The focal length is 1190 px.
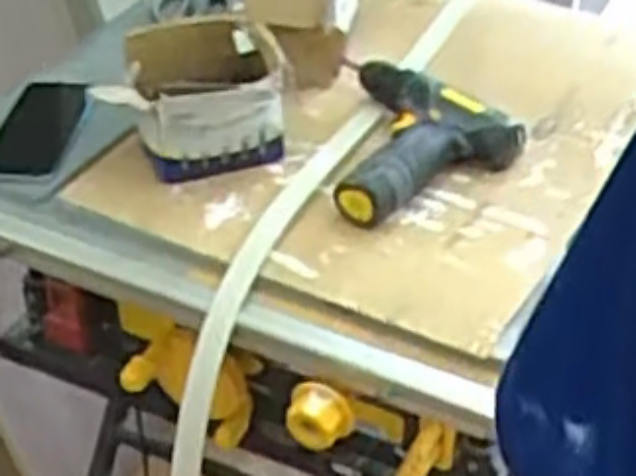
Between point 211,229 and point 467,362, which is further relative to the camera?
point 211,229

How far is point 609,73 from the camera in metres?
1.15

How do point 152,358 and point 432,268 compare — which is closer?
point 432,268

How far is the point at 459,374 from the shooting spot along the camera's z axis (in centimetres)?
88.2

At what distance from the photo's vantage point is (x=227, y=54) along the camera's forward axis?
3.578 feet

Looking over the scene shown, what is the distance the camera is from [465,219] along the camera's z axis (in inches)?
39.60

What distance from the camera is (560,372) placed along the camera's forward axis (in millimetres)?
366

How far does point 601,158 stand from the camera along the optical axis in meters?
1.05

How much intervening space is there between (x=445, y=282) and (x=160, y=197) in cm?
26.3

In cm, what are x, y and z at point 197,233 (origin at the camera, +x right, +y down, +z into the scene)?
(-10.1, -0.4, 100.9)

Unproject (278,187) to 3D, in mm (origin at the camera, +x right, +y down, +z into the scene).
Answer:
(-34, -44, 1049)

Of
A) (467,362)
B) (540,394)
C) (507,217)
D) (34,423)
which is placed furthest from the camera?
(34,423)

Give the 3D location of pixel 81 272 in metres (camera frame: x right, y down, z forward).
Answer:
(-0.199, 0.029, 1.009)

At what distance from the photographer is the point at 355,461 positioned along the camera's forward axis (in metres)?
1.15

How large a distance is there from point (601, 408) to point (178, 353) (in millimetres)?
754

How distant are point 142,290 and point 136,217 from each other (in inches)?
2.69

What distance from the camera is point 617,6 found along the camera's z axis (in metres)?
2.17

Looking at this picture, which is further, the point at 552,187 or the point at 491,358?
the point at 552,187

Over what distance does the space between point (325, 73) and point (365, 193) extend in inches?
8.77

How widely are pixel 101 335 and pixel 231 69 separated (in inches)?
12.77

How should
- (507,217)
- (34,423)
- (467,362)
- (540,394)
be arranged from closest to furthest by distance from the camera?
(540,394)
(467,362)
(507,217)
(34,423)

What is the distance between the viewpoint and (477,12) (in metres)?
1.27

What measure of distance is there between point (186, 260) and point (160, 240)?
30mm
